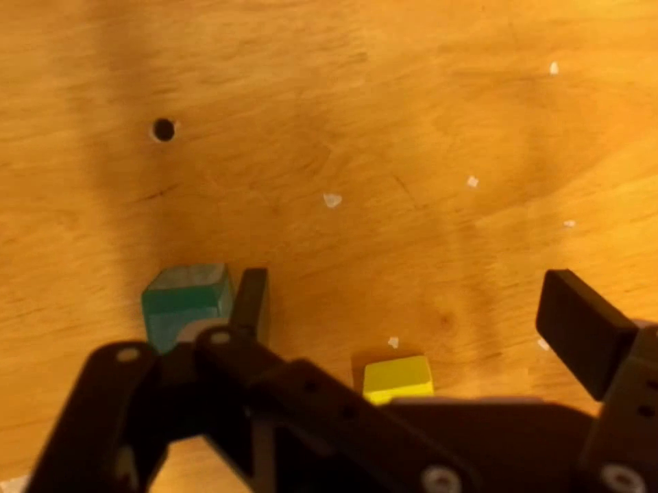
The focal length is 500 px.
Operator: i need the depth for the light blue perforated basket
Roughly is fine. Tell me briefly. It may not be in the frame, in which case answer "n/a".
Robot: n/a
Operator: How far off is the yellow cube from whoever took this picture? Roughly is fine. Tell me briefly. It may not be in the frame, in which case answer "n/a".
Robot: 22cm from the camera.
